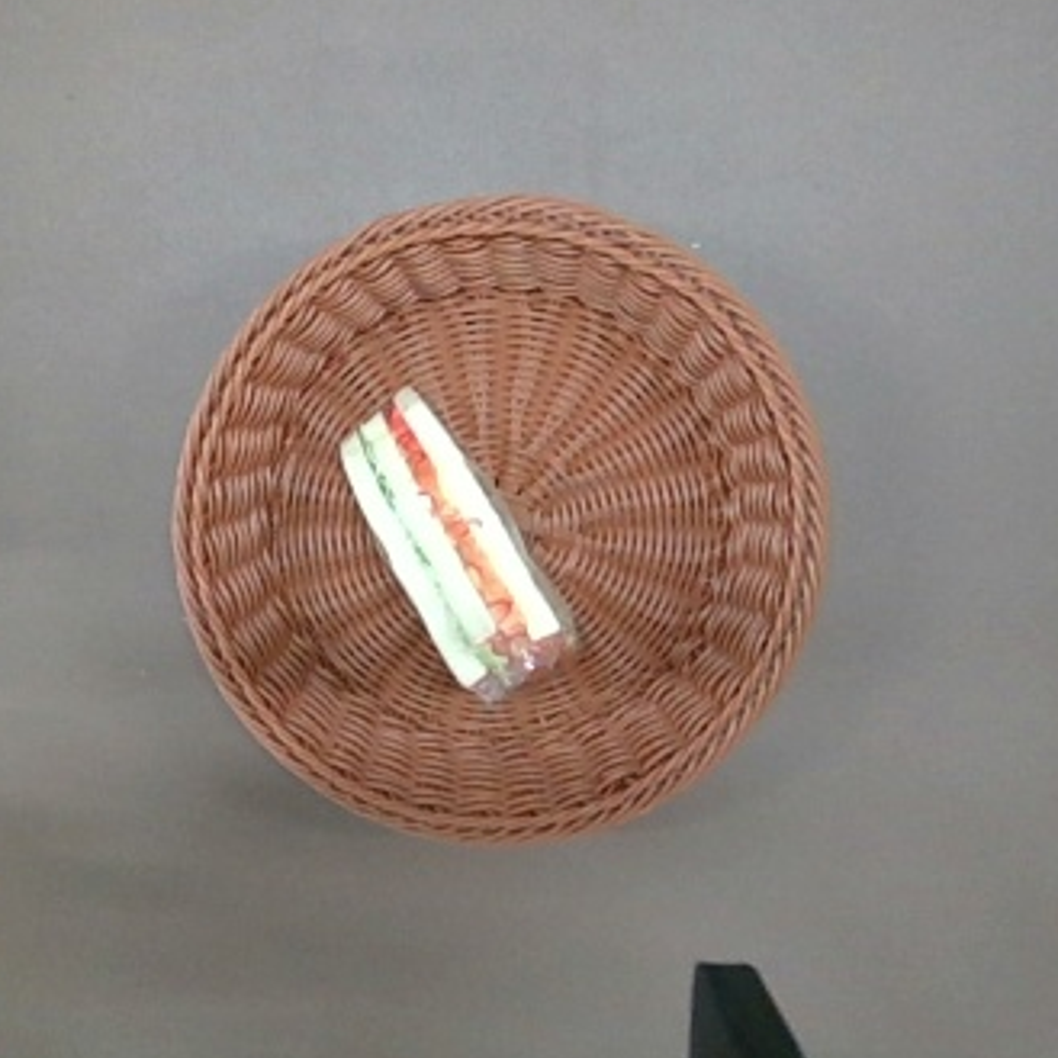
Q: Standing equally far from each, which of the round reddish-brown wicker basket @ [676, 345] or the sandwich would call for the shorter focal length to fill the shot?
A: The round reddish-brown wicker basket
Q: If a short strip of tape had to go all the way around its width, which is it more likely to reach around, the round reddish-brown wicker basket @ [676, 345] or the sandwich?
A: The sandwich
